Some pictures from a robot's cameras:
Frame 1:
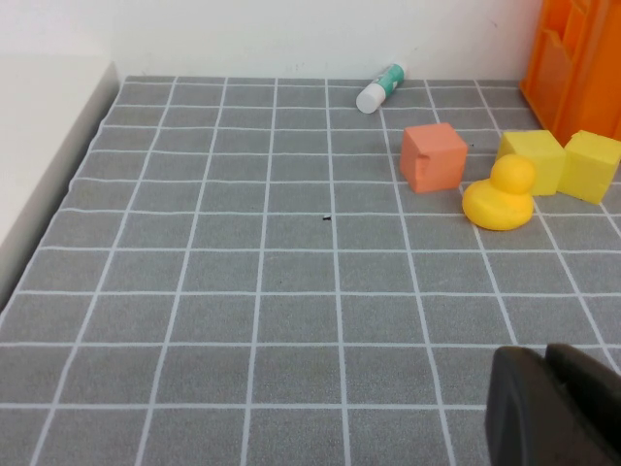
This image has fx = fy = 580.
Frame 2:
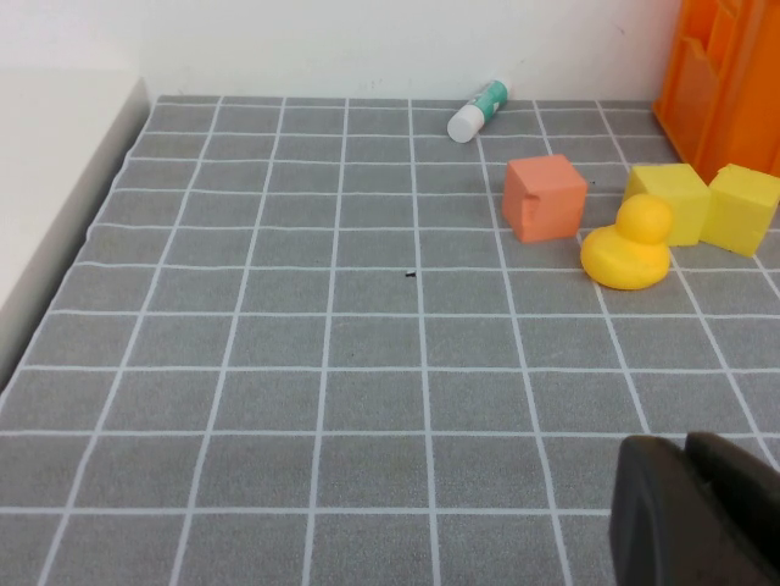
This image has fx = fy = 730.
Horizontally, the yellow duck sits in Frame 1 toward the right.
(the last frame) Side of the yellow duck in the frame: right.
